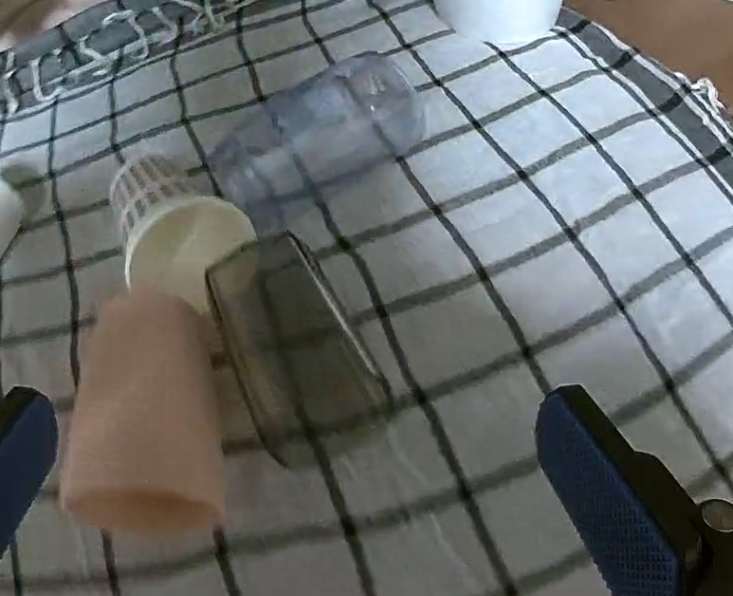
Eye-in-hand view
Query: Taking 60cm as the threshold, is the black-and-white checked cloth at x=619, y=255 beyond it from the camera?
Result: No
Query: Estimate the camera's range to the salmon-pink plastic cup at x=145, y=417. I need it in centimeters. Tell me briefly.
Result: 22.8cm or so.
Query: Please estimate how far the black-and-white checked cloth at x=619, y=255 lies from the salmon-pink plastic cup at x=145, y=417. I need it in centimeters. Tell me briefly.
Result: Looks like 26.0cm.
